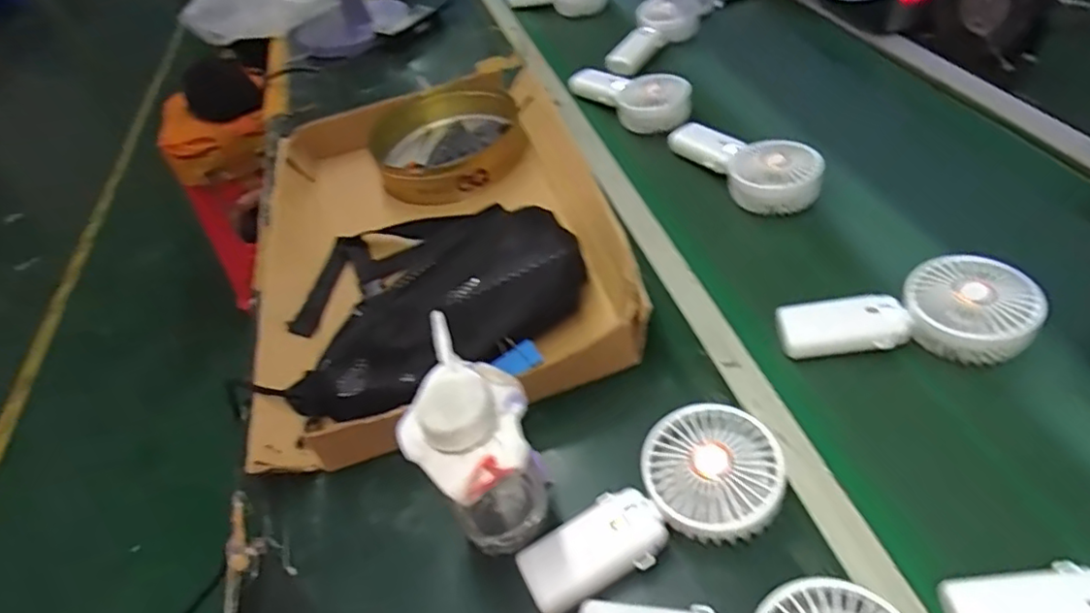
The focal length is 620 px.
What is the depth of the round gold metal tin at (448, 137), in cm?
78.0
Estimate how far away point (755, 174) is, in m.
0.658
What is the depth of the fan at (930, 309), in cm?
50.5
